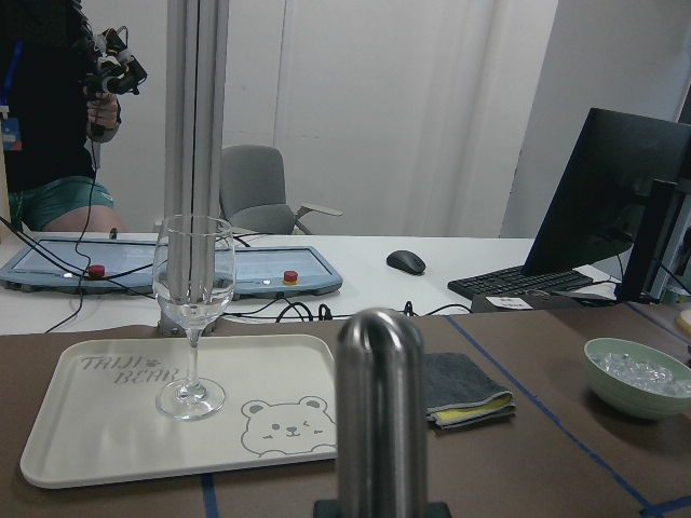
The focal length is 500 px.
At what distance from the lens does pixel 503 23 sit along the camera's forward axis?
2.370m

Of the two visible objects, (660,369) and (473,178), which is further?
(473,178)

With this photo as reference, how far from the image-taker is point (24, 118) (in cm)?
138.5

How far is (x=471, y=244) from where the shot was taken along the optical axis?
5.257 feet

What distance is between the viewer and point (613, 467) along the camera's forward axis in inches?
20.60

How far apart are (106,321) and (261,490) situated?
1.841ft

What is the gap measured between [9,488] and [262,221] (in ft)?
5.801

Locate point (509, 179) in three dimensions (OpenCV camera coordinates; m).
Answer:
(0.770, -0.389, 2.374)

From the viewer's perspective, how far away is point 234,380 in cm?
57.6

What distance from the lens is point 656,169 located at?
1.088 m

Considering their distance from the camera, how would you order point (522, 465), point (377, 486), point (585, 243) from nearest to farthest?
point (377, 486) < point (522, 465) < point (585, 243)

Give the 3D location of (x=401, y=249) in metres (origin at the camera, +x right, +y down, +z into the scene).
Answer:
(0.148, -0.033, 1.348)

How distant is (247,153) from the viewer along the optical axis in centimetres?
206.3

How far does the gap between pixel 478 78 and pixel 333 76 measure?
0.741 metres

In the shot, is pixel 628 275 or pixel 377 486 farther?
pixel 628 275

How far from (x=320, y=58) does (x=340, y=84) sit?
0.167m

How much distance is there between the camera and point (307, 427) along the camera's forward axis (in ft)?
1.688

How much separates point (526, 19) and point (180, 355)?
2275mm

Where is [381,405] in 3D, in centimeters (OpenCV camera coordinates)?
(0.8, 3.1, 10.9)

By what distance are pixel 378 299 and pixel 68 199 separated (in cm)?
95.1

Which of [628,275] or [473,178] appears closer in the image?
[628,275]

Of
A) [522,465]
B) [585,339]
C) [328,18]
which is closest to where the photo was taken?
[522,465]

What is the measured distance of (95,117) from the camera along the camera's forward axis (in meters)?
1.306
